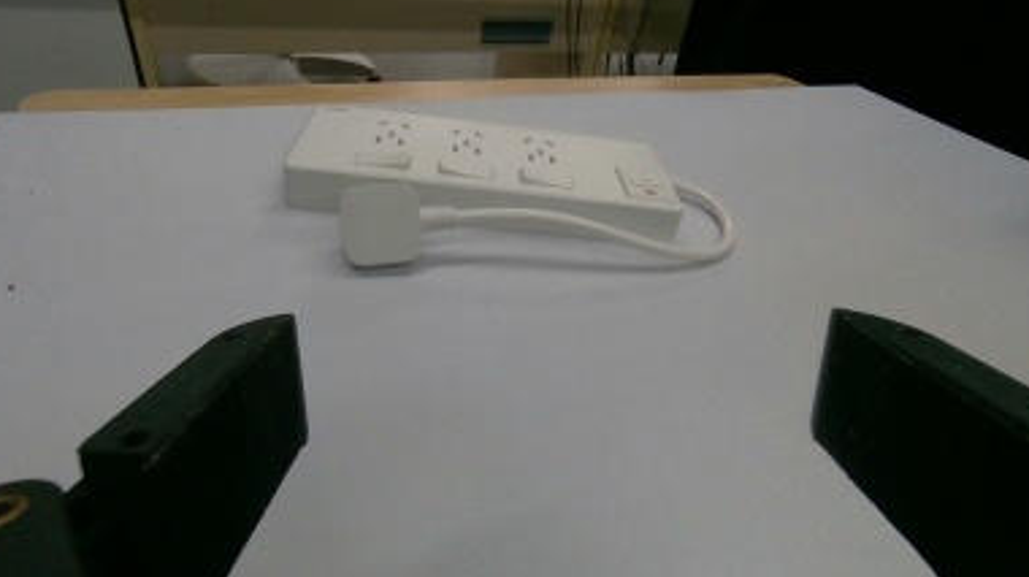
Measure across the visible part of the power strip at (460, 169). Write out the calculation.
True size ≈ 21.1 cm
Opposite edges: (290, 155), (673, 188)
Size in the image = √((673 − 290)² + (188 − 155)²) = 384 px
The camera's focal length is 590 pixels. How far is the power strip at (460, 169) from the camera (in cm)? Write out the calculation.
Depth = focal length × true size ÷ size in the image = 590 × 21.1 ÷ 384 = 32.4 cm
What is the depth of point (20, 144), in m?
0.322
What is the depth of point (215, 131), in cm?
36.7
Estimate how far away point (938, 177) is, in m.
0.481
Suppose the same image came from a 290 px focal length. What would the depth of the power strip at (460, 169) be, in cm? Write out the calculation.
Depth = focal length × true size ÷ size in the image = 290 × 21.1 ÷ 384 = 15.9 cm
